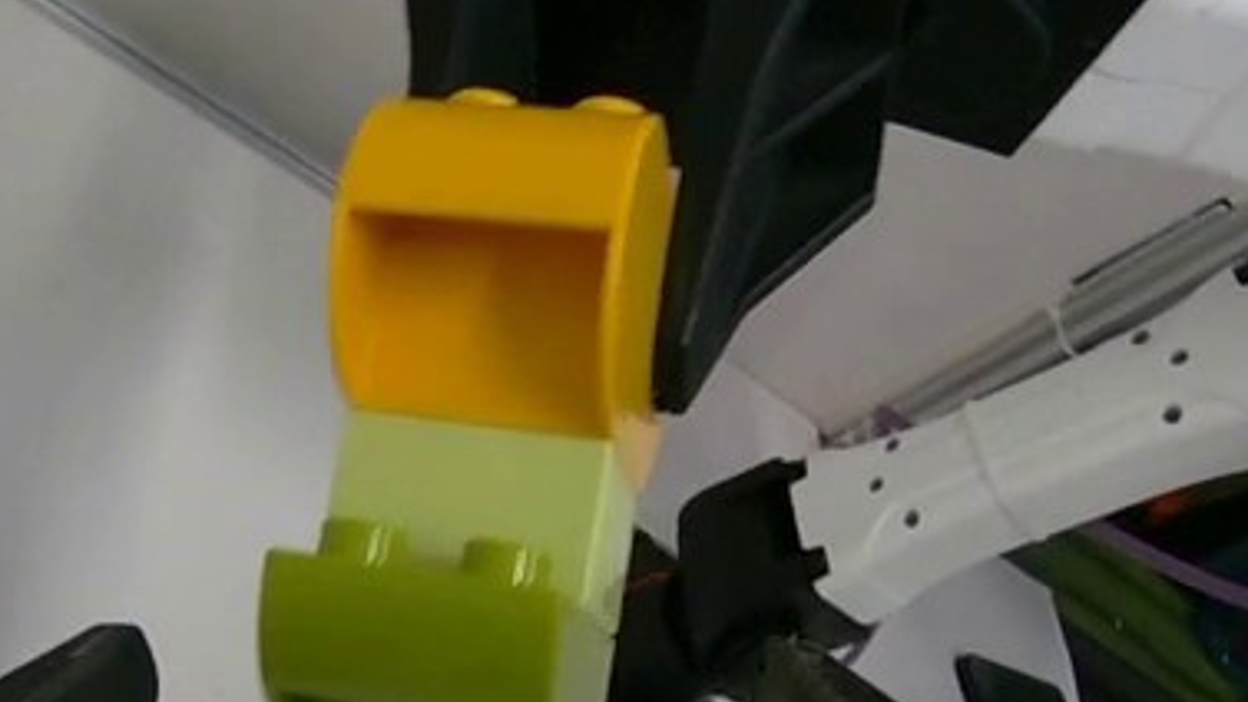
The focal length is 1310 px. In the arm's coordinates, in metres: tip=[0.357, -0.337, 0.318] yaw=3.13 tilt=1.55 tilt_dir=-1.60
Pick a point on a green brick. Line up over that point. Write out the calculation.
Green brick: at (425, 657)
Where the gripper would land: (437, 664)
Offset right in the image ≈ -0.010 m
Offset up in the image ≈ -0.008 m
Image right, in the arm's axes = (cos(yaw), sin(yaw)) = (cos(3.13), sin(3.13)) = (-1.000, 0.012)
Image up, in the arm's axes = (-sin(yaw), cos(yaw)) = (-0.012, -1.000)
Move = offset right × image right + offset up × image up = -0.010 × (-1.000, 0.012) + (-0.008) × (-0.012, -1.000) = (0.010, 0.008) m
Goal = tip + move = (0.357, -0.337) + (0.010, 0.008) = (0.367, -0.329) m
Length of the move = √(0.010² + 0.008²) = 0.013 m
Already lined up (within 0.02 m)? 0.013 < 0.02, so yes
